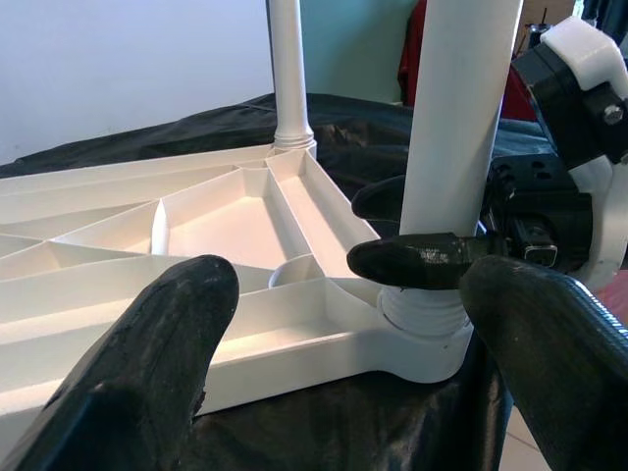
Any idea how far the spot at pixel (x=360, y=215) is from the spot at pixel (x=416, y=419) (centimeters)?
About 11.6 cm
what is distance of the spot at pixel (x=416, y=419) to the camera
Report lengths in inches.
About 8.0 in
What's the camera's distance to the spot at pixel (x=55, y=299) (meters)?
About 0.250 m
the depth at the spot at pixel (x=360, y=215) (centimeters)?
About 24.3 cm
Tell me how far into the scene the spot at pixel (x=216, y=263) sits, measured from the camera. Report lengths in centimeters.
About 9.3 cm
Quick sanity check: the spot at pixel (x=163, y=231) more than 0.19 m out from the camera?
Yes
